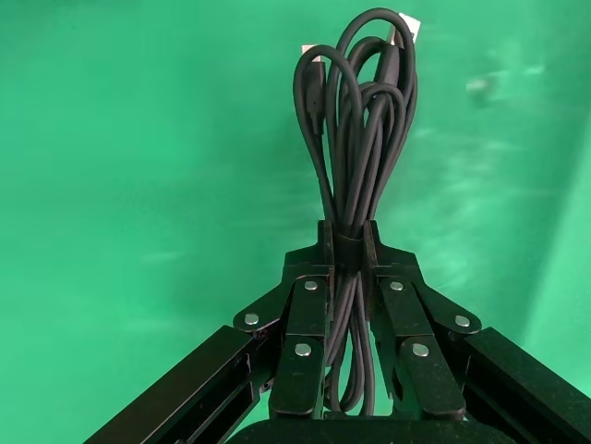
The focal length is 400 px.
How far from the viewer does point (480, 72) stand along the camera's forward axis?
19.0 centimetres

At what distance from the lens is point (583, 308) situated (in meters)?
0.206

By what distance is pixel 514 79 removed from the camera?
0.189 meters

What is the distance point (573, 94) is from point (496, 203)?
64 millimetres

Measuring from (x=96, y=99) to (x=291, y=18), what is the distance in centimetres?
11.3

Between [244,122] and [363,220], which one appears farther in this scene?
[244,122]

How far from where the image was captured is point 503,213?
204 mm

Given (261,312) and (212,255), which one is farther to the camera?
(212,255)

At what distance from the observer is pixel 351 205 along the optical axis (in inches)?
6.07

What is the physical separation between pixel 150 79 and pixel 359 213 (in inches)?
5.46

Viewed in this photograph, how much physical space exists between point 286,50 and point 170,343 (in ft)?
0.592

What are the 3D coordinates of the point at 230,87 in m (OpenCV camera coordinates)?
(-0.033, -0.070, 0.213)

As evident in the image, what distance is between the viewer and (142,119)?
22.4 cm

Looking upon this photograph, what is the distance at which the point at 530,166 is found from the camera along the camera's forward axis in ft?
0.646

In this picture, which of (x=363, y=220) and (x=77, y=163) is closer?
(x=363, y=220)

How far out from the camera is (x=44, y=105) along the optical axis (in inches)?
8.99

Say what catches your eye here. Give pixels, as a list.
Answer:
- data cable (357, 140)

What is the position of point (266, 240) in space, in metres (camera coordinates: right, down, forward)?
(-0.016, 0.011, 0.225)
